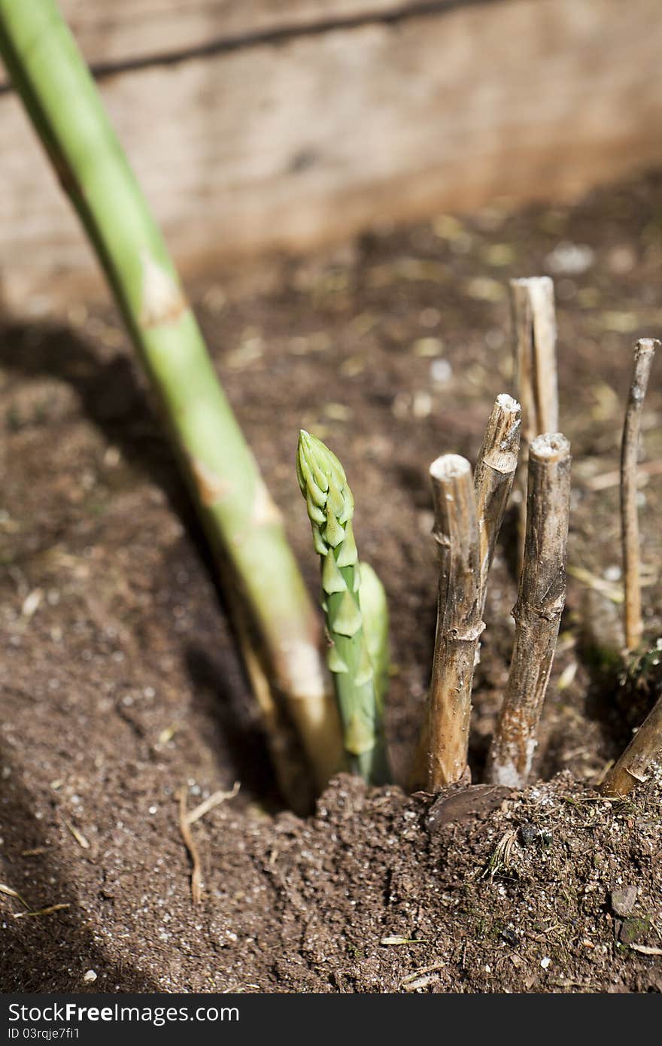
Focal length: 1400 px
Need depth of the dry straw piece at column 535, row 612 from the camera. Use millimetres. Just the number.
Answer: 331
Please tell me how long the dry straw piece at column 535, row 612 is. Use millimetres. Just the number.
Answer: 84
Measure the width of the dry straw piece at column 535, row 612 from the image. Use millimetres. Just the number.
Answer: 11
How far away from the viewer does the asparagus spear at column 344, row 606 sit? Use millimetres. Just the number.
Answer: 346
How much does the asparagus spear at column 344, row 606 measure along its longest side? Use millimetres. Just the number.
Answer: 87
